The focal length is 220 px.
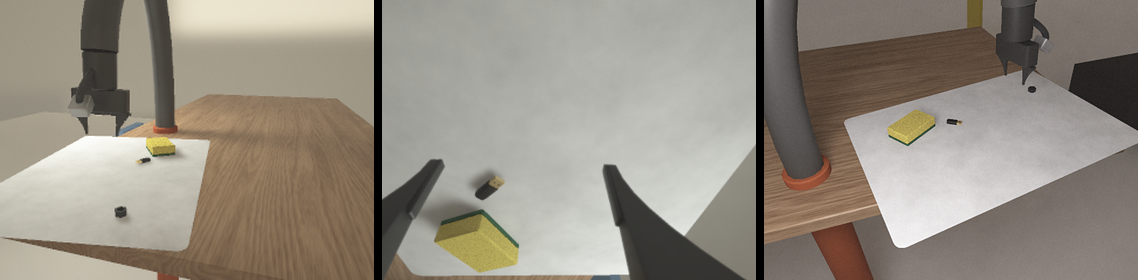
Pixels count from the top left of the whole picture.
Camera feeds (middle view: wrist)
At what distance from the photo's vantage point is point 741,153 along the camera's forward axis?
0.24 metres

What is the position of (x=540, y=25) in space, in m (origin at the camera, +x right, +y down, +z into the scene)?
(-0.021, -0.078, 0.142)

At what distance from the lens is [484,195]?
0.23m

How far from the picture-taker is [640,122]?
203 mm

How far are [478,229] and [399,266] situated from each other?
0.725 feet

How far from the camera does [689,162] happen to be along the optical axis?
0.24 meters

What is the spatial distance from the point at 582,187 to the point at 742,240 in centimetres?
269.8

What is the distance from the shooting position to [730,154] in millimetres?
240

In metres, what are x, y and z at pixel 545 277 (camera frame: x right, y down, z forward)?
(-0.047, 0.243, 0.394)

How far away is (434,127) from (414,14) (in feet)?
0.30

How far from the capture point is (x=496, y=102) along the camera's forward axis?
0.17m

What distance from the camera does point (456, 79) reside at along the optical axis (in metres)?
0.16

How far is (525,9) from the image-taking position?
135 mm
